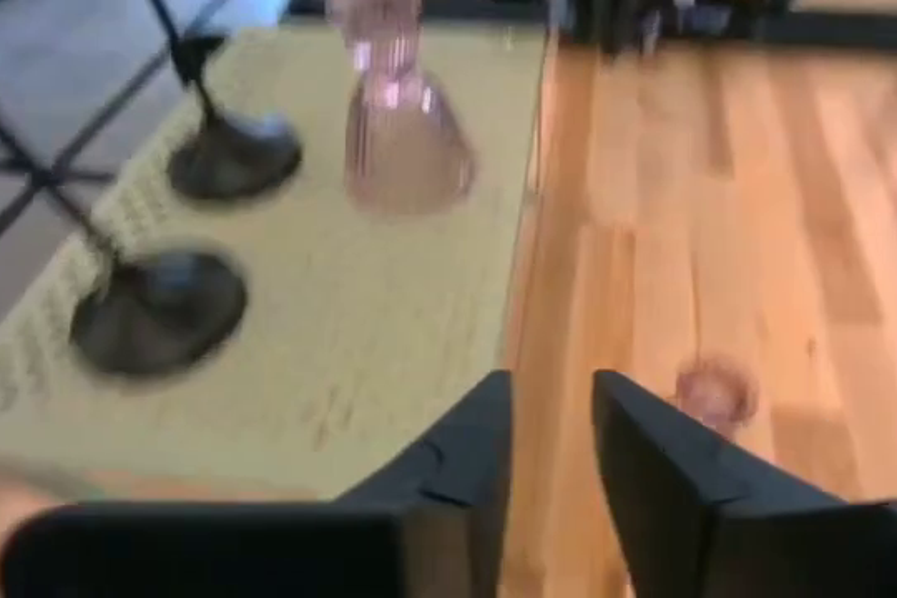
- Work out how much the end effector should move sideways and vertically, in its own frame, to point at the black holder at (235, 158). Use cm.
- The gripper should go 15.4 centimetres to the left and 3.2 centimetres up.
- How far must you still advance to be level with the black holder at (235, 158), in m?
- Something like 0.193 metres.
